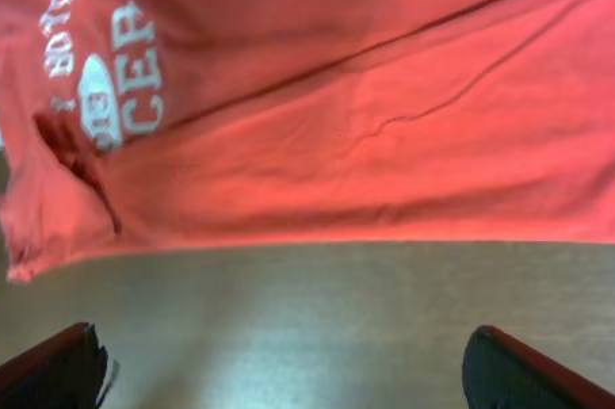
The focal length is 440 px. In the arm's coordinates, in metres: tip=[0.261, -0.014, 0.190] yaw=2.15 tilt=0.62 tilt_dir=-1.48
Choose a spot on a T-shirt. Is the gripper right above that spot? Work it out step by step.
T-shirt: at (249, 92)
Spot straight below the gripper: (461, 201)
Offset right in the image ≈ -0.156 m
Offset up in the image ≈ 0.066 m
Image right, in the arm's axes = (cos(yaw), sin(yaw)) = (cos(2.15), sin(2.15)) = (-0.547, 0.837)
Image up, in the arm's axes = (-sin(yaw), cos(yaw)) = (-0.837, -0.547)
Move = offset right · image right + offset up · image up = -0.156 · (-0.547, 0.837) + 0.066 · (-0.837, -0.547) = (0.030, -0.167) m
Target = tip + move = (0.261, -0.014) + (0.030, -0.167) = (0.291, -0.181) m
Distance to move = √(0.030² + (-0.167)²) = 0.170 m
Lined up (within 0.02 m)? 0.170 ≥ 0.02, so no
